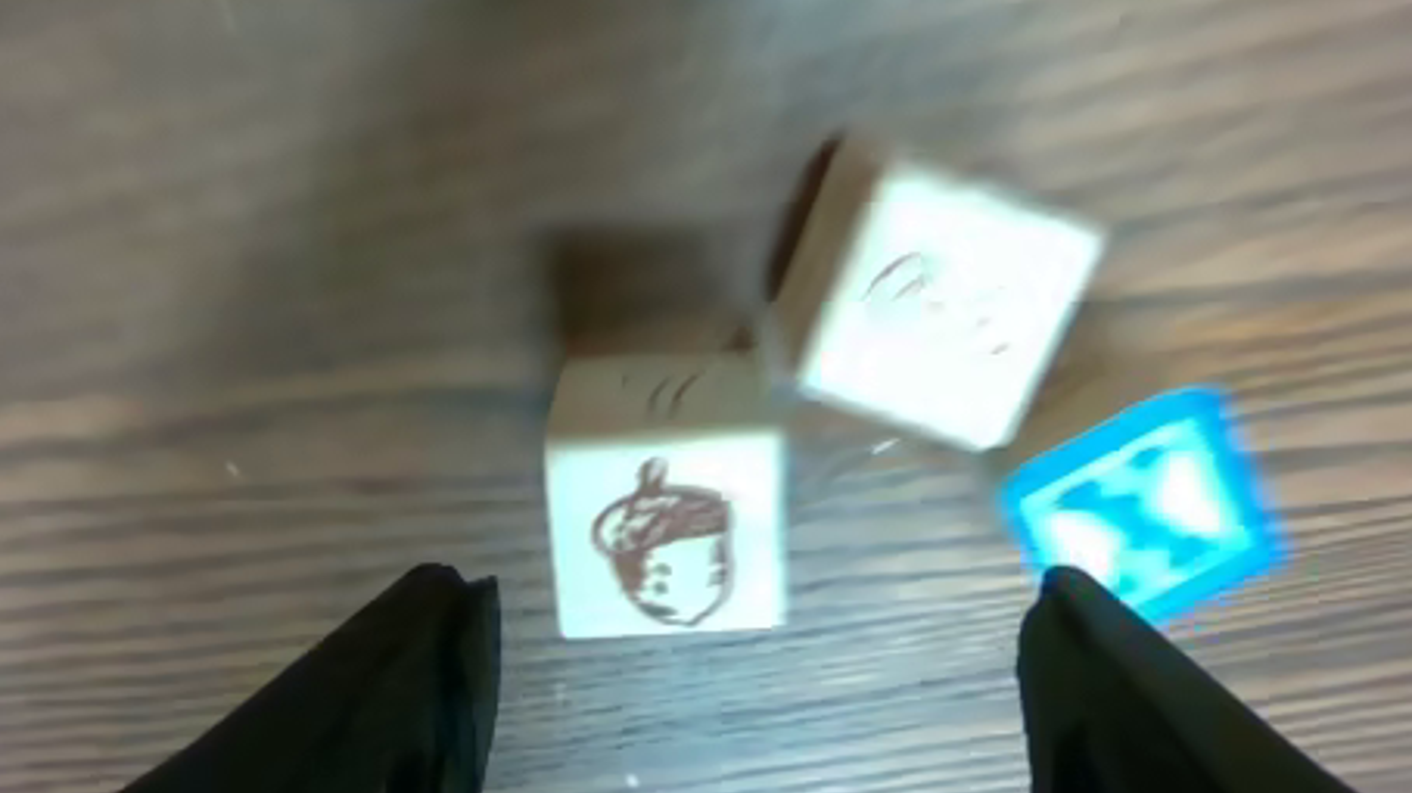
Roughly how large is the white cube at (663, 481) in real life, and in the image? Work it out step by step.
Real span ~ 4.0 cm
Edge pixels: (661, 355), (667, 632)
Span in pixels = sqrt((667 - 661)**2 + (632 - 355)**2) = 277 px
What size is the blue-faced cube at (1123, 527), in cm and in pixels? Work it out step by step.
Real span ~ 3.0 cm
Edge pixels: (1046, 568), (1247, 463)
Span in pixels = sqrt((1247 - 1046)**2 + (568 - 463)**2) = 227 px
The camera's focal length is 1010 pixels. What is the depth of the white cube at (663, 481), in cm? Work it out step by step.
Distance = focal length * real span / span in pixels = 1010 * 4.0 / 277 = 14.6 cm
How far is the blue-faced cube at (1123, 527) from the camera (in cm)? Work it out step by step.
Distance = focal length * real span / span in pixels = 1010 * 3.0 / 227 = 13.3 cm
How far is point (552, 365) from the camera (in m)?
0.16
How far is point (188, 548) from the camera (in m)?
0.16
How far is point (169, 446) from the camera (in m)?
0.16
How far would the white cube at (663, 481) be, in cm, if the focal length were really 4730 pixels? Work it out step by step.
Distance = focal length * real span / span in pixels = 4730 * 4.0 / 277 = 68.3 cm
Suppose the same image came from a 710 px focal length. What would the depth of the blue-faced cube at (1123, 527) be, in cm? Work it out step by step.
Distance = focal length * real span / span in pixels = 710 * 3.0 / 227 = 9.4 cm
